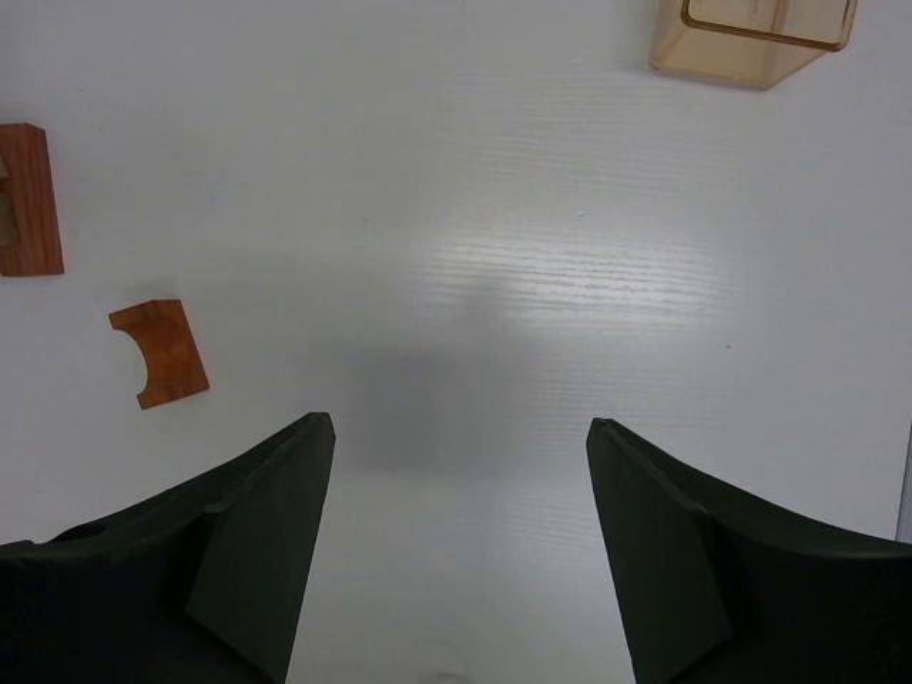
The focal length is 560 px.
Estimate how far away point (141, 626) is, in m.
0.062
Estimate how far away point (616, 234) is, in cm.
33.6
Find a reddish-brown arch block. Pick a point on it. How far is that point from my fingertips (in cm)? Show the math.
Where the fingertips would meet: pixel (455, 430), depth ≈ 14.9 cm
Reddish-brown arch block: pixel (157, 324), depth ≈ 33.2 cm
Ahead = object depth − fingertip depth = 33.2 − 14.9 = 18.3 cm
Right of the fingertips ≈ -18.2 cm
Down from the fingertips ≈ -3.6 cm
Total distance = √(ahead² + right² + down²) = √(18.3² + (-18.2)² + (-3.6)²) = 26.1 cm
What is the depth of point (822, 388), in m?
0.341
